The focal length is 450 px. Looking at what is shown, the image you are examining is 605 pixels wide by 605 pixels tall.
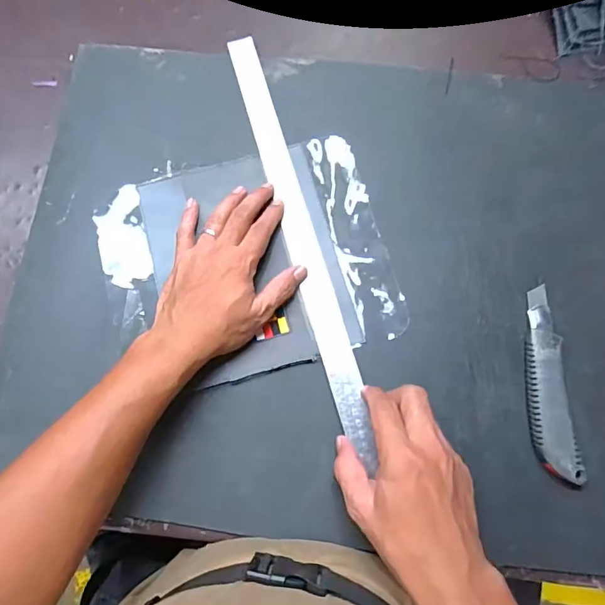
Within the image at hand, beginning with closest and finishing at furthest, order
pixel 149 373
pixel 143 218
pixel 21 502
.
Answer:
pixel 21 502 < pixel 149 373 < pixel 143 218

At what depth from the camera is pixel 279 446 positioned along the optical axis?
1.288 ft

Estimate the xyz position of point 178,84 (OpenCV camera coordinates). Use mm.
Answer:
(-136, -239, 492)

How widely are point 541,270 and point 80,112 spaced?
50.4 centimetres

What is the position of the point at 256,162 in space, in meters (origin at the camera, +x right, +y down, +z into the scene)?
(-0.047, -0.145, 0.465)

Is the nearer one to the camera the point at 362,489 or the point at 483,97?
the point at 362,489

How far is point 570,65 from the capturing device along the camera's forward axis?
0.49 meters

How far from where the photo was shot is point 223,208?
0.43 m

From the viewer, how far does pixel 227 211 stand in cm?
42.6

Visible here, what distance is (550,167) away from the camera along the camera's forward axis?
45.3 cm

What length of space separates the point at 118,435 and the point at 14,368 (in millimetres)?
161

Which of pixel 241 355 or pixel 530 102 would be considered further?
pixel 530 102

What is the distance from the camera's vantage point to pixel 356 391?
0.40 m

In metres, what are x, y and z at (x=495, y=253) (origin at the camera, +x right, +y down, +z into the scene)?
(0.186, -0.047, 0.432)

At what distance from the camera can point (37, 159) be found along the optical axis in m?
0.47

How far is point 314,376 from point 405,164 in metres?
0.24

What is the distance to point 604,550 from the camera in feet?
1.22

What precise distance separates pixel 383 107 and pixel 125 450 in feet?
1.35

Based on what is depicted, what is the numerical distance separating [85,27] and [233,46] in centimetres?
17.3

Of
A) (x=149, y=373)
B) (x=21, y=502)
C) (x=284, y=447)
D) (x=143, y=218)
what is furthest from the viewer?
(x=143, y=218)

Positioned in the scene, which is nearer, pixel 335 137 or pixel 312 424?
pixel 312 424

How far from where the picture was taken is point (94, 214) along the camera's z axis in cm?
45.4

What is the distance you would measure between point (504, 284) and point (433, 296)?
2.70 inches
